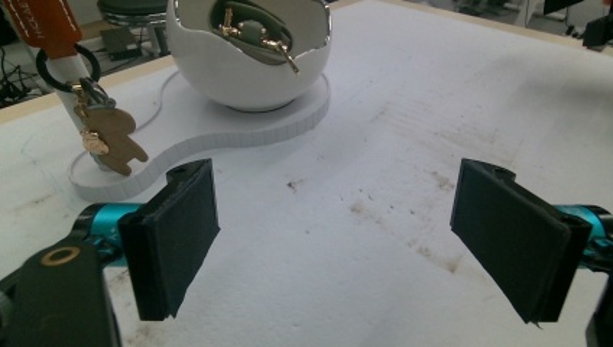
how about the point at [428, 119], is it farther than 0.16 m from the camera Yes.
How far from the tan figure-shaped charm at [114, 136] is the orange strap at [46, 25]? I'd say 0.066 m.
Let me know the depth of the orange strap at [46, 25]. 0.151 m.
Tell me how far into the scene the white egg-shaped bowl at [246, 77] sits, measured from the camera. The white egg-shaped bowl at [246, 77] sits about 0.231 m away.
